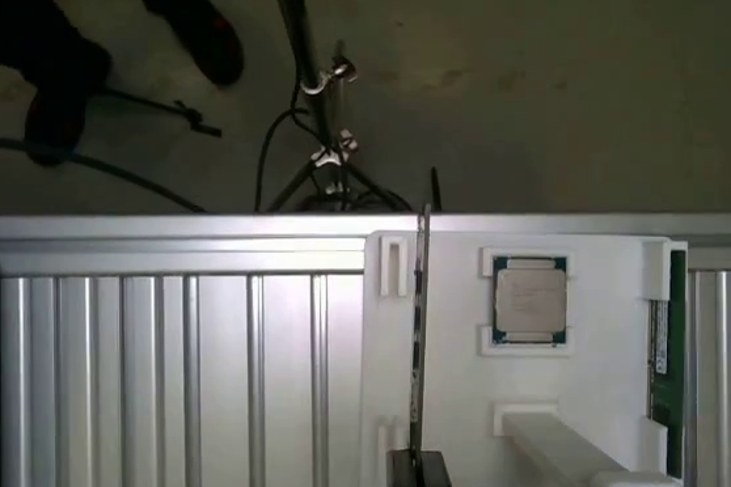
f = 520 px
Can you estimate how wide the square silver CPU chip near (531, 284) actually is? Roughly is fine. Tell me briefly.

44 millimetres

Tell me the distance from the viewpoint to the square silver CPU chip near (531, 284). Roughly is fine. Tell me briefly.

Depth: 305 millimetres.

